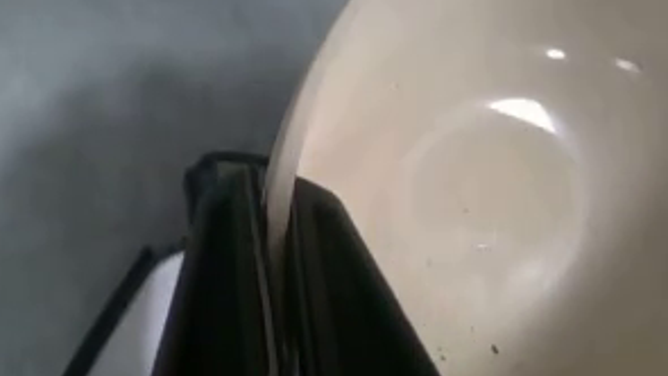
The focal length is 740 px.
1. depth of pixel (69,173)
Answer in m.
0.662
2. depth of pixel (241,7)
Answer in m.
0.698
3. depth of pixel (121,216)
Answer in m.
0.678
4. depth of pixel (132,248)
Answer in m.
0.684
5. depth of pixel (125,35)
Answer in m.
0.669
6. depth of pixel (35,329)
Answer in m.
0.660
